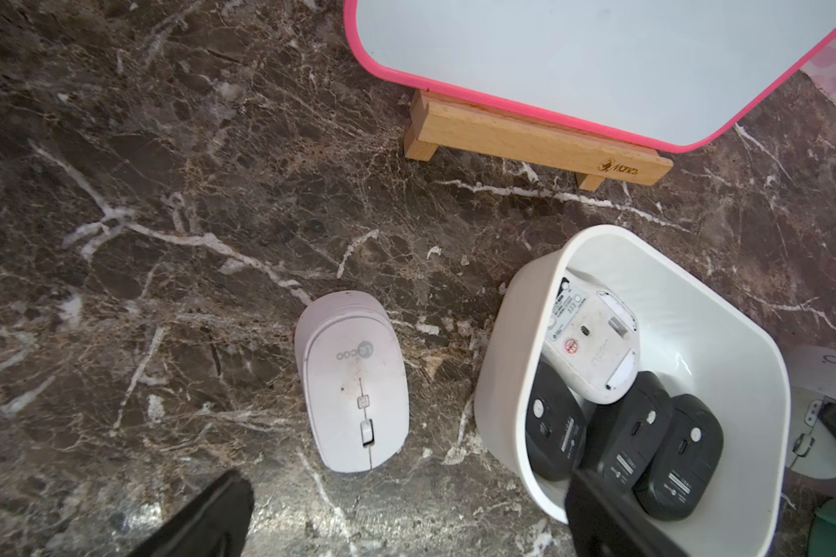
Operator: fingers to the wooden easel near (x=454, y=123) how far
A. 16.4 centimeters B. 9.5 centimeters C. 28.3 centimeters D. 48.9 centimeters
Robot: A
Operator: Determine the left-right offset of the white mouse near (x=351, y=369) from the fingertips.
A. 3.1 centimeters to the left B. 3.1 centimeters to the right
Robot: A
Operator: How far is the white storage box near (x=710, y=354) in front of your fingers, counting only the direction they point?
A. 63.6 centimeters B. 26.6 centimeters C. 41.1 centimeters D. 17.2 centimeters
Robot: D
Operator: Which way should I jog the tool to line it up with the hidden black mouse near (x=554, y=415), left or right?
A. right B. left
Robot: A
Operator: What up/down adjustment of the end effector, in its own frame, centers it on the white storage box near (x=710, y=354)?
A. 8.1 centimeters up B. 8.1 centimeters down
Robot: B
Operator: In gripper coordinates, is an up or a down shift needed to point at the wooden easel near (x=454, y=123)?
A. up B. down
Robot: A
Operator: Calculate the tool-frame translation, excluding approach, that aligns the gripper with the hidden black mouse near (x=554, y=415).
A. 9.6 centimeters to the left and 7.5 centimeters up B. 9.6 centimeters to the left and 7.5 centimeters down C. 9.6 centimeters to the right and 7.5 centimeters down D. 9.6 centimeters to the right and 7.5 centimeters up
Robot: C
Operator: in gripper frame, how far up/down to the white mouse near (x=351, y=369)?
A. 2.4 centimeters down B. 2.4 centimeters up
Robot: A
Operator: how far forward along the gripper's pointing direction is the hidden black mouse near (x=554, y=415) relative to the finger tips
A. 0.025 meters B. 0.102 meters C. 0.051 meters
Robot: B
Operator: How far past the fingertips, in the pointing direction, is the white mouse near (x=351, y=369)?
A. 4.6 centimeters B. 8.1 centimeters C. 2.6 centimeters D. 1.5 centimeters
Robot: B
